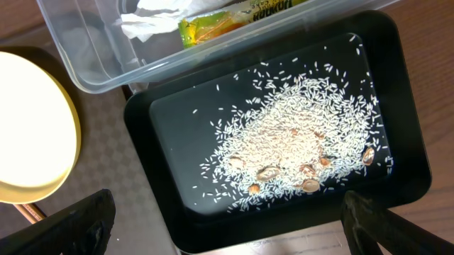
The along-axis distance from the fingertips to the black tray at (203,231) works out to 13.3 cm.
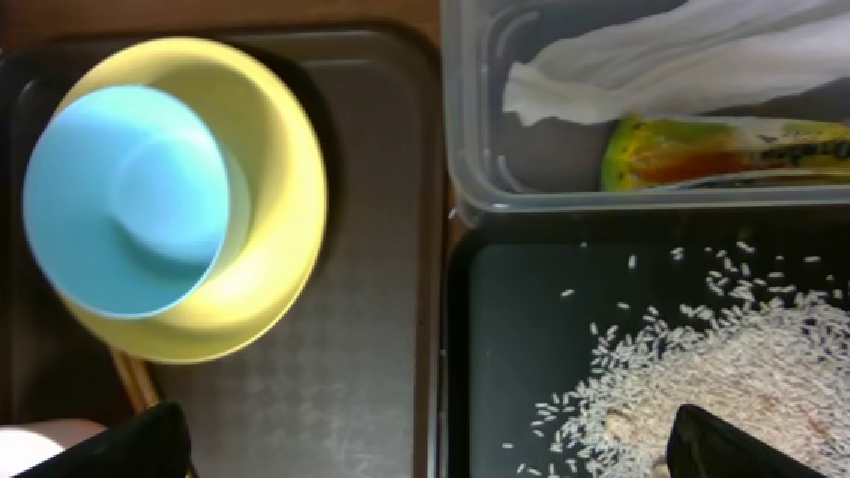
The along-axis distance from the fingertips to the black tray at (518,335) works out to 16.2 cm.
